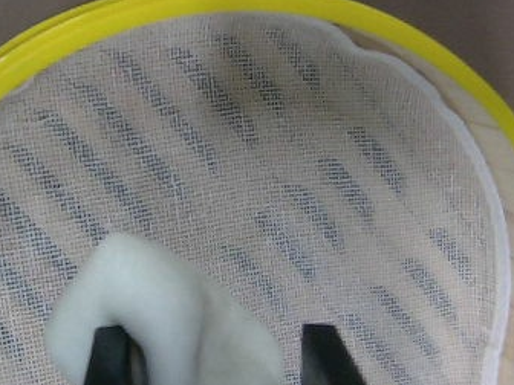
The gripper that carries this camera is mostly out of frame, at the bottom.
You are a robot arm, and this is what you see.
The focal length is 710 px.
Prompt: What's the left-right separation from the fingertips to the bun seen at (195, 335)? Reply in plain English.
Response: About 0.2 inches to the left, I think.

